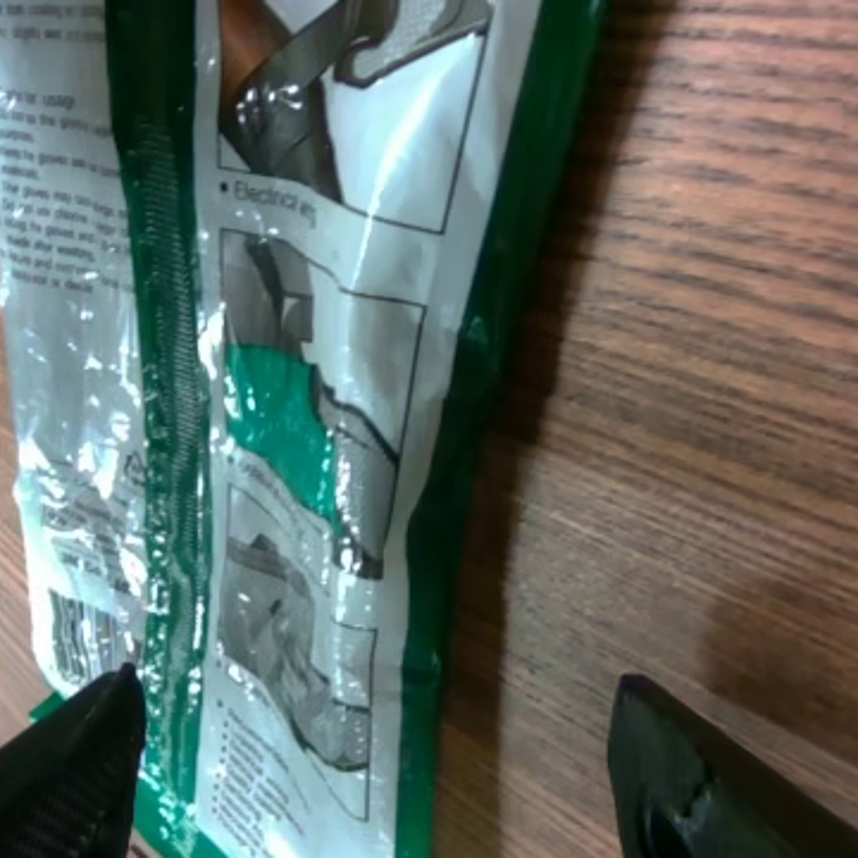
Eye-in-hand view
Input: Lateral offset, tool tip to the packet at (344,129)?
Output: Left: 0.004 metres.
Input: What's the distance from my viewpoint to the packet at (344,129)?
Output: 0.094 metres.
